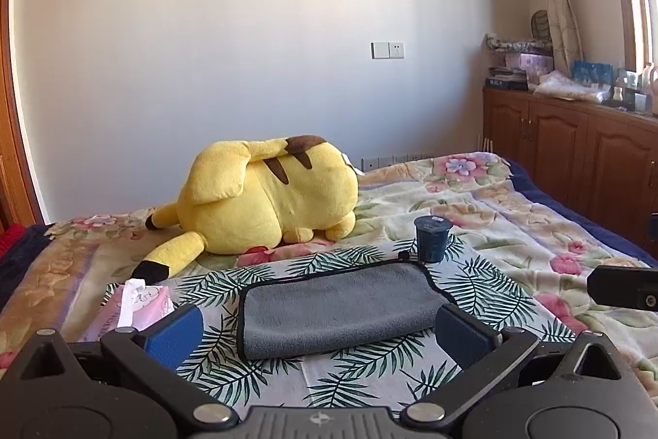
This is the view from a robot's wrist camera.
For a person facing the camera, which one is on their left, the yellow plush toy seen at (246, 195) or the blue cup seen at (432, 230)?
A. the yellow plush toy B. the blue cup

B. the blue cup

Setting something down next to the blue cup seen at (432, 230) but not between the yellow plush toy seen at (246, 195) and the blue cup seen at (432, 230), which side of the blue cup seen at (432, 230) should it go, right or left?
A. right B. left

A. right

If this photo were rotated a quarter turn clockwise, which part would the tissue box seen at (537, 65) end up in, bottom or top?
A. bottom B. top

A. bottom

